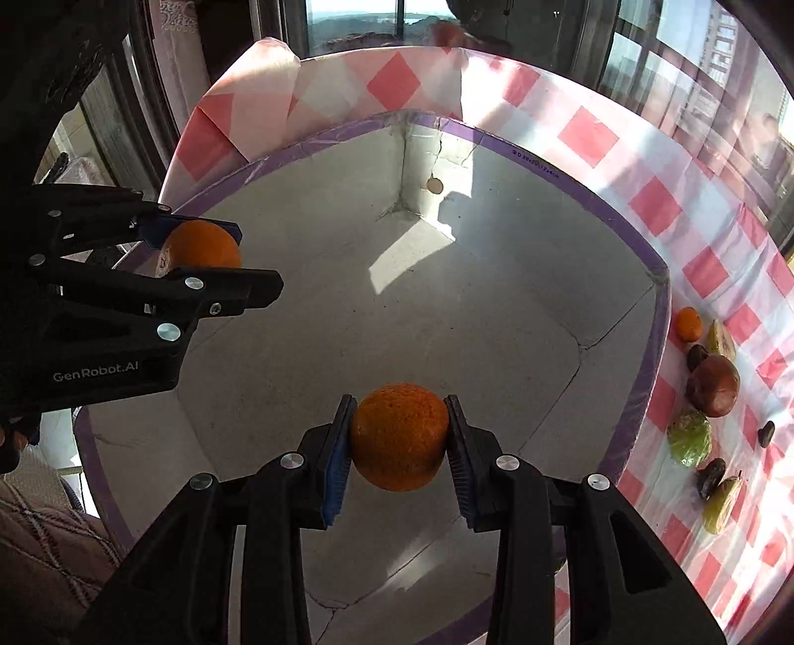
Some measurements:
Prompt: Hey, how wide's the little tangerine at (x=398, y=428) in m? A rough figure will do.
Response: 0.03 m.

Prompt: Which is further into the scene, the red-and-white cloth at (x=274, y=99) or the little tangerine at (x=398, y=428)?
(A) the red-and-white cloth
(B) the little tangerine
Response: (A) the red-and-white cloth

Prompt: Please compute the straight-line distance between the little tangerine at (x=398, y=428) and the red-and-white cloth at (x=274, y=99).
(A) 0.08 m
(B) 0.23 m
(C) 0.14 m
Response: (B) 0.23 m

